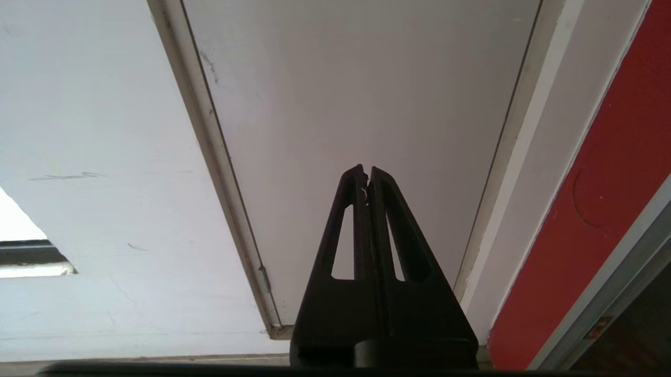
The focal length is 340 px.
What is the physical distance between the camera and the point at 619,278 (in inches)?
21.62

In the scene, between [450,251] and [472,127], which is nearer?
[472,127]

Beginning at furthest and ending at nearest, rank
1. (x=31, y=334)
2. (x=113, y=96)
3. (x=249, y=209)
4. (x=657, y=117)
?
(x=31, y=334), (x=249, y=209), (x=113, y=96), (x=657, y=117)

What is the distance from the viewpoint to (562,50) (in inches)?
17.83

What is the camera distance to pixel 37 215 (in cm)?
70.1

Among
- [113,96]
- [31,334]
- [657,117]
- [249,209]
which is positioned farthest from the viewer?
[31,334]

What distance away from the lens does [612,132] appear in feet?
1.551

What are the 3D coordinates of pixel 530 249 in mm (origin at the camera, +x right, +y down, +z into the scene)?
(411, 118, 713)

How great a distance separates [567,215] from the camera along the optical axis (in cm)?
58.9

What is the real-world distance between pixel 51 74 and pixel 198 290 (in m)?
0.546

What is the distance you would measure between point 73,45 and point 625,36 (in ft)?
2.500

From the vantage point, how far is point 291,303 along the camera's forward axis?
92.3 cm

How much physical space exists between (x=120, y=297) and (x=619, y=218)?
106.6 cm

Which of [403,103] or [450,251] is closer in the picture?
[403,103]

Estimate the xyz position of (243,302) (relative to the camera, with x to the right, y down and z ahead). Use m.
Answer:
(-0.239, 0.282, 0.875)

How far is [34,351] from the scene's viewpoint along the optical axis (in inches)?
40.85

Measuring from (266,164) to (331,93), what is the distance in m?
0.189

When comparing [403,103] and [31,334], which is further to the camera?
[31,334]

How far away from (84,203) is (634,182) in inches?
37.13

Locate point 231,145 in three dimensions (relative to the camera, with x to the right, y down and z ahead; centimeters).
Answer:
(-19.1, -8.9, 62.3)

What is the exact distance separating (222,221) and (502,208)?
554 millimetres

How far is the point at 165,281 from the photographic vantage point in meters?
0.828

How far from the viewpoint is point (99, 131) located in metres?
0.583
